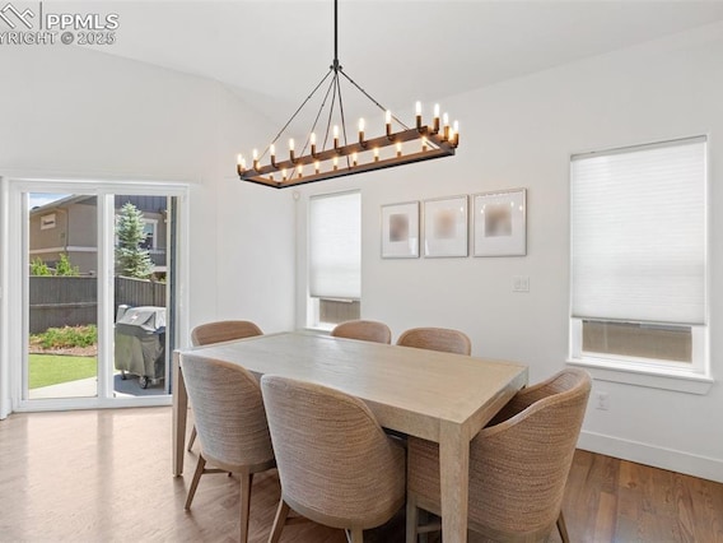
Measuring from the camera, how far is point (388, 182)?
12.2 ft

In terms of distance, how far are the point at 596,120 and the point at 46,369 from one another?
511cm

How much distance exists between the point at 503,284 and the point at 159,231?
10.5 ft

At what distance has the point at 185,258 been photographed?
3.74 m

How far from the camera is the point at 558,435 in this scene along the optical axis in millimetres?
1309

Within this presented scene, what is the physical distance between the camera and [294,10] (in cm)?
262

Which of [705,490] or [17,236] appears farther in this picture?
[17,236]

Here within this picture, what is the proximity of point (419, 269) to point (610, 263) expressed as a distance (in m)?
1.50

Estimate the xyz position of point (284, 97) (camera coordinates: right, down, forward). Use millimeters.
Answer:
(-764, -1728, 3797)

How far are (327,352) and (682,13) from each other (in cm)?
299

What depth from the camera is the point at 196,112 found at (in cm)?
374

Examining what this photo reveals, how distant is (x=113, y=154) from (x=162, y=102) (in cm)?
66

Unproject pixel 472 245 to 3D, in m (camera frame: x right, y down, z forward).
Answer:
(0.95, -0.22, 3.24)

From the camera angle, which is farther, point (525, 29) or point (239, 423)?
point (525, 29)

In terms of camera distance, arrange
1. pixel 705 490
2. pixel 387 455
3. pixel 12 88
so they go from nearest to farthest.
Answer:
pixel 387 455
pixel 705 490
pixel 12 88

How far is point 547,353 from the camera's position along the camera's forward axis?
2.90m

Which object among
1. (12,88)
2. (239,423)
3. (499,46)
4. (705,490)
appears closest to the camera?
(239,423)

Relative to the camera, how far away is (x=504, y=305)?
3.08 m

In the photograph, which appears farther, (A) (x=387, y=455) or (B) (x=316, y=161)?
(B) (x=316, y=161)

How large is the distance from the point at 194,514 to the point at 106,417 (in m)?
1.88

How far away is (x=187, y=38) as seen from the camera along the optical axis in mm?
3128

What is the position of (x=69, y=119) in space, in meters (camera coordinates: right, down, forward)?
(-2.60, -1.35, 3.42)

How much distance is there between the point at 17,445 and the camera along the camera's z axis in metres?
2.81
